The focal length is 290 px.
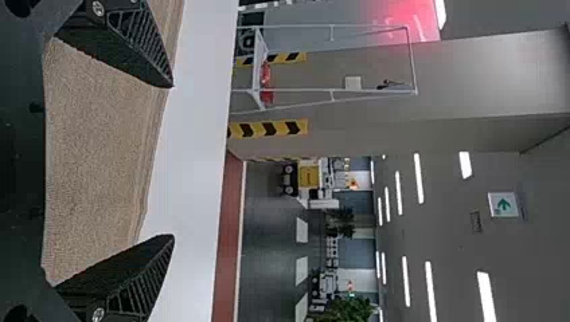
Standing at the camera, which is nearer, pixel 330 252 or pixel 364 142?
pixel 364 142

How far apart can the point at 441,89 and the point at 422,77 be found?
0.165 metres

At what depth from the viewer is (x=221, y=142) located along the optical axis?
626 millimetres

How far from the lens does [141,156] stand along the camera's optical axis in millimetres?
372

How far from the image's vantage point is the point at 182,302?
45.6cm

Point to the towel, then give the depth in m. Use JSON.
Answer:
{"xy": [101, 148], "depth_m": 0.306}

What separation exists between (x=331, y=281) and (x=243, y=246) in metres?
6.780

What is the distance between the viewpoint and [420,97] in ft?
7.059

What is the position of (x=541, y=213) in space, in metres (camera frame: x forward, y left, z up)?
(2.454, -2.136, -0.462)

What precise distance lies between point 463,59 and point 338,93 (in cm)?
96.0

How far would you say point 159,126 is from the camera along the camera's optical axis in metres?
0.411

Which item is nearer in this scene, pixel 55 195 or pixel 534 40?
pixel 55 195

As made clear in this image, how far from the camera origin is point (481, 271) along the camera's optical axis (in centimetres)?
349.5

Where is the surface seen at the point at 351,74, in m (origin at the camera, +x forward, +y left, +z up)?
(2.322, -0.495, 0.681)

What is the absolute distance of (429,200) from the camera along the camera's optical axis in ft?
18.335

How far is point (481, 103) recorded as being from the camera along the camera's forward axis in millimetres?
2048

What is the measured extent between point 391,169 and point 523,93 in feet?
24.364

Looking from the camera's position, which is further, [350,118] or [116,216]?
[350,118]
